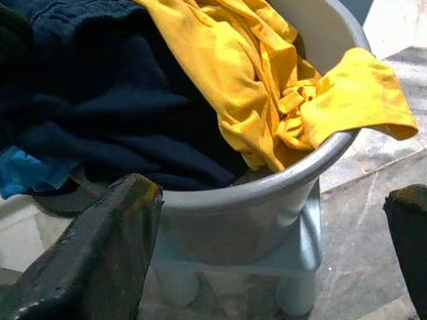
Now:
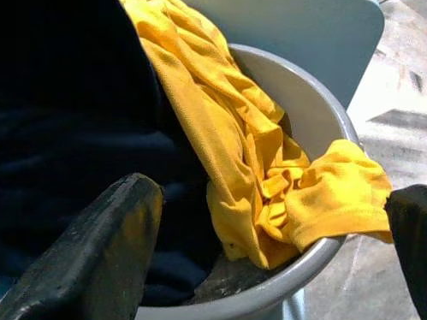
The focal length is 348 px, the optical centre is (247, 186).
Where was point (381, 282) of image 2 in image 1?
hidden
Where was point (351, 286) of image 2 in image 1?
[365, 220]
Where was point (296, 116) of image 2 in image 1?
[310, 37]
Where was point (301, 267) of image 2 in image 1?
[313, 159]
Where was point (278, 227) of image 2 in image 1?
[295, 137]
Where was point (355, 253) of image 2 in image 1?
[370, 189]
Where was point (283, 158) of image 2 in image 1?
[298, 78]
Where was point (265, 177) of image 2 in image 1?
[281, 96]
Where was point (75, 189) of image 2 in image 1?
[111, 89]
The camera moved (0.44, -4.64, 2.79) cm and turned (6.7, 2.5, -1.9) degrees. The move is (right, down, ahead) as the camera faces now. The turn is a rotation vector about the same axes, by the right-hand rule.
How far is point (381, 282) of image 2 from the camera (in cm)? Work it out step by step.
In image 1: hidden, so can't triangulate
Estimated depth ≈ 83.8 cm
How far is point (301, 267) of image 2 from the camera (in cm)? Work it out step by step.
In image 1: (313, 159)
Lens distortion: small
With the camera's turn undone = (313, 159) rotated by (-6.7, -2.5, 1.9) degrees = (297, 202)
Shift in y = 202 - 267 = -65 px
Pixels from centre = 202 - 186 = 16 px
Depth = (focal length * move down - pixels from centre * move ahead) / shift = (348 * (-4.64) - 16 * 2.79) / (-65) = (-1614.72 - 44.64) / (-65) = -1659.36 / (-65) = 25.5 cm
